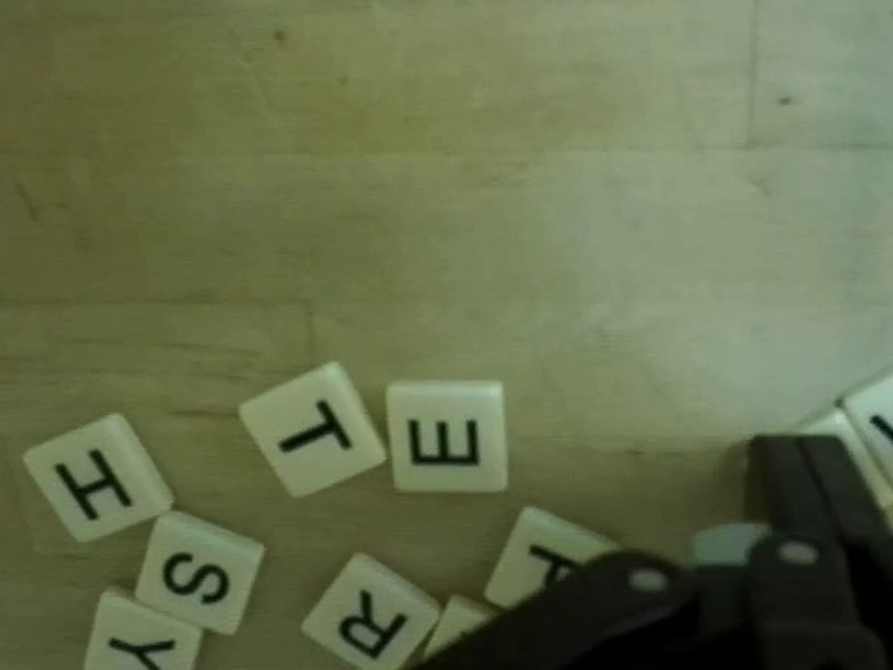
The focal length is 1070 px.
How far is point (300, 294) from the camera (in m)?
0.170
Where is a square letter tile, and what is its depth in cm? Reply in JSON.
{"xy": [308, 420], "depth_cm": 17.6}
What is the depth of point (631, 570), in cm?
12.0
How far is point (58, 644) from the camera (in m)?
0.198
